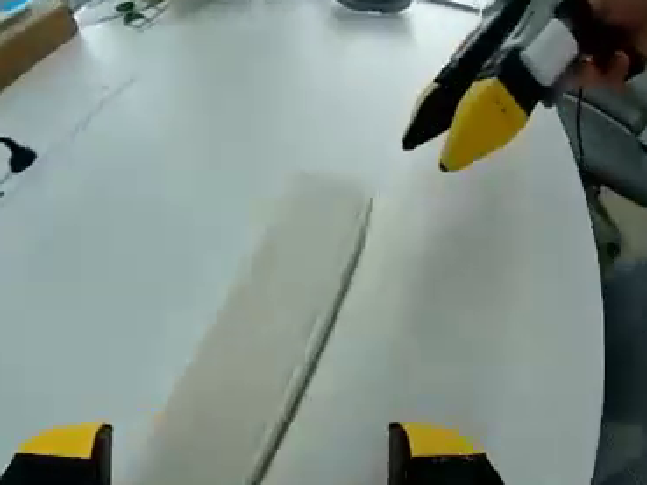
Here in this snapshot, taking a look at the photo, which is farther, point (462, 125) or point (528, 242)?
point (528, 242)

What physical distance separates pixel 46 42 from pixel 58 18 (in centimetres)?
7.7

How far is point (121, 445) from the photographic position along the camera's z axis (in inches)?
6.48

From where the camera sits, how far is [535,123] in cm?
38.6

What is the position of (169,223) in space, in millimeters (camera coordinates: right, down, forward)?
(-118, -16, 269)

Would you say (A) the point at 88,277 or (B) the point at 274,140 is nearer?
(A) the point at 88,277

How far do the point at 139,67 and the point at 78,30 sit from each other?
1.547 feet

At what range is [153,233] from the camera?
0.858ft

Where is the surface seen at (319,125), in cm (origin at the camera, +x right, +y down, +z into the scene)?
(-0.1, -11.4, 35.1)

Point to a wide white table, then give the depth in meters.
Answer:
(155, 167), 0.311 meters

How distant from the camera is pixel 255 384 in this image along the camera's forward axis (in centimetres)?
19.6

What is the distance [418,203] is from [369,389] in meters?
0.152

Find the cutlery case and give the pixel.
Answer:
(256, 351)

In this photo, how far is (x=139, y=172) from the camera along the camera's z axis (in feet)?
1.008

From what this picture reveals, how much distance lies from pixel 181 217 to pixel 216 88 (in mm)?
212

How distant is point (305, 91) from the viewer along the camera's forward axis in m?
0.394

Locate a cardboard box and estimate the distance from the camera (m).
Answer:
[14, 48], 0.501 m

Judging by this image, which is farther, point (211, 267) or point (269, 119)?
point (269, 119)

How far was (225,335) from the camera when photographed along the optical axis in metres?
0.214

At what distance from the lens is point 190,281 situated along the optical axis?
0.237m
